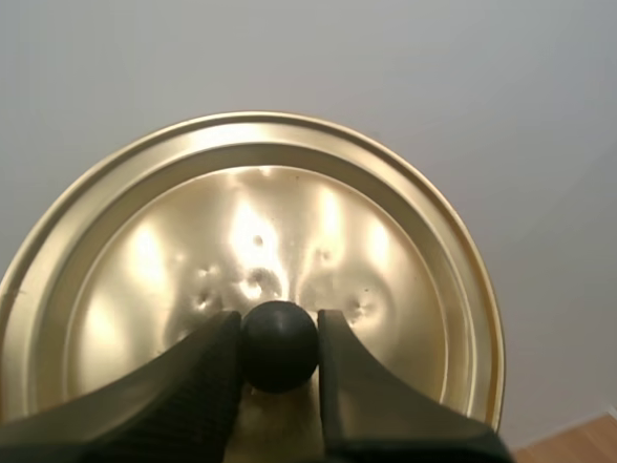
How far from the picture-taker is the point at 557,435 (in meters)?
0.538

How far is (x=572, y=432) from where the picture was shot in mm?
538

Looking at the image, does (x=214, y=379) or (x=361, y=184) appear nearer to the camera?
(x=214, y=379)

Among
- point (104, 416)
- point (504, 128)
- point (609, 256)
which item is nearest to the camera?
point (104, 416)

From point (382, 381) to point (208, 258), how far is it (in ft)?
0.275

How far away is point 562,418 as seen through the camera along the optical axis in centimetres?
53.7

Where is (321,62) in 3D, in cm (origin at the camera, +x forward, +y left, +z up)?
(30.2, -1.0, 12.6)

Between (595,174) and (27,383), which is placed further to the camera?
(595,174)

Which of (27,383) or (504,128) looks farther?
(504,128)

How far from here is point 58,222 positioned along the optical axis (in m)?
0.135

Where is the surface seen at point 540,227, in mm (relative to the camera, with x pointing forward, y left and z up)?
(409, -239, 4)

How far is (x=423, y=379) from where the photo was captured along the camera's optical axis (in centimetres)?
14.4

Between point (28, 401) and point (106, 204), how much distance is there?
64 mm

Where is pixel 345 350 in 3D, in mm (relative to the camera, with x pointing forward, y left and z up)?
(95, -9, -28)

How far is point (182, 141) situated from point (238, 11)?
17.7cm

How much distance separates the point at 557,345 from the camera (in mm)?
482

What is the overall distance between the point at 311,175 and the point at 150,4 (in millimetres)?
197

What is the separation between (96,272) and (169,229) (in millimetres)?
28

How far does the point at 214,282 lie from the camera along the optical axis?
0.141 meters

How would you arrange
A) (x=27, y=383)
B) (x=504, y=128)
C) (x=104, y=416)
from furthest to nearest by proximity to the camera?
(x=504, y=128), (x=27, y=383), (x=104, y=416)

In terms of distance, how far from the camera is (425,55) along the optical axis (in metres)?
0.318

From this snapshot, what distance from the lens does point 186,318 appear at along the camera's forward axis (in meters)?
0.137

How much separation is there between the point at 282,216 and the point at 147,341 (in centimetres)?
6.1
